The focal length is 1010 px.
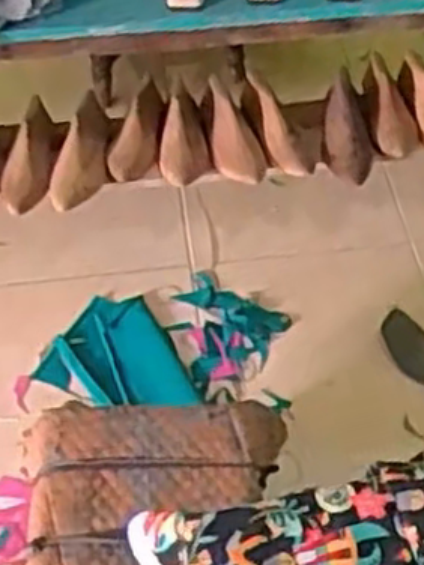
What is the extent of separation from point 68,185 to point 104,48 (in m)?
0.387

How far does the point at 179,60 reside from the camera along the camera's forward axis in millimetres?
2229

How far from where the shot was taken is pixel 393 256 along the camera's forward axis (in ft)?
6.217

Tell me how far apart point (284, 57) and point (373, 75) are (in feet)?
1.467

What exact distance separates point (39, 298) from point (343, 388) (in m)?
0.545

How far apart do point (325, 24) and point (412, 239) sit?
67.3cm

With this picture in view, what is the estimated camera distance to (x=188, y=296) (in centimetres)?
174.3

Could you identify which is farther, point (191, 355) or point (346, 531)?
point (191, 355)

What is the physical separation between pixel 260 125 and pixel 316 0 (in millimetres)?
335

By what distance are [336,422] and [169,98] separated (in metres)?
0.592

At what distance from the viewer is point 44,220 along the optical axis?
192.1cm

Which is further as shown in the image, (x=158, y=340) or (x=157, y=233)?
(x=157, y=233)

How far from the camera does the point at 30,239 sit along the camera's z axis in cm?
188.8

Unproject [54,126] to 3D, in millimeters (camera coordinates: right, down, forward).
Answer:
(-261, -260, 1706)

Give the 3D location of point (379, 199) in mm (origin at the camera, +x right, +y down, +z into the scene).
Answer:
(319, -159, 1913)

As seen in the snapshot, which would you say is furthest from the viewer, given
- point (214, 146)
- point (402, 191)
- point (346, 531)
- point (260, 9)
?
point (402, 191)

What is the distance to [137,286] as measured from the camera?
5.785ft

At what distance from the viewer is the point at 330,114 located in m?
1.676

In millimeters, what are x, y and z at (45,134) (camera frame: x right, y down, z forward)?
(-270, -243, 1671)

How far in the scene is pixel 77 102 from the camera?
1.743m

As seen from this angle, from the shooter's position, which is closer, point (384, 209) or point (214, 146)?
point (214, 146)

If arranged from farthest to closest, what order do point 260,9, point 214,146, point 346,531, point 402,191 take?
point 402,191
point 214,146
point 260,9
point 346,531

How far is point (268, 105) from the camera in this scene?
1.584 meters
